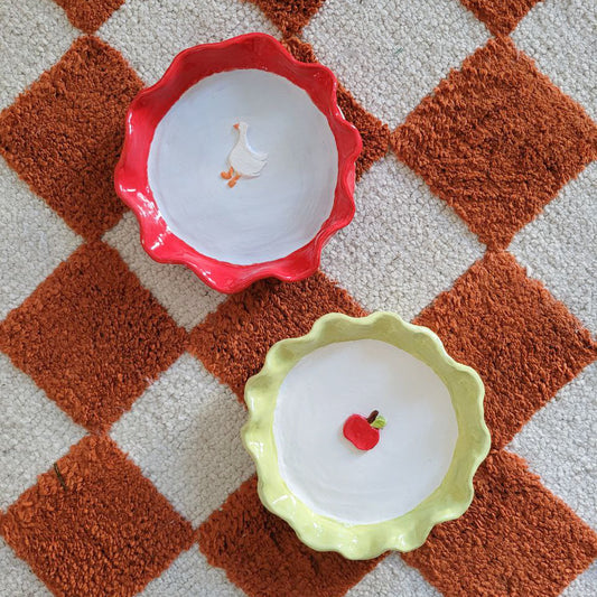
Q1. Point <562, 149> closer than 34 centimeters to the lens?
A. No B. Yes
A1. A

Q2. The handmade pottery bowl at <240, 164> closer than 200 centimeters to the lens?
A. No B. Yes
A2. B

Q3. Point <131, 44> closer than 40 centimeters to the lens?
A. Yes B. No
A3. B

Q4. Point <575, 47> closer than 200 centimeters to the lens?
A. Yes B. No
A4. A

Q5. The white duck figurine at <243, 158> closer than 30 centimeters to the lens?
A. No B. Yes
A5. A

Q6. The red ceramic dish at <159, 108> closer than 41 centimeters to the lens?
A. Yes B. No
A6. B

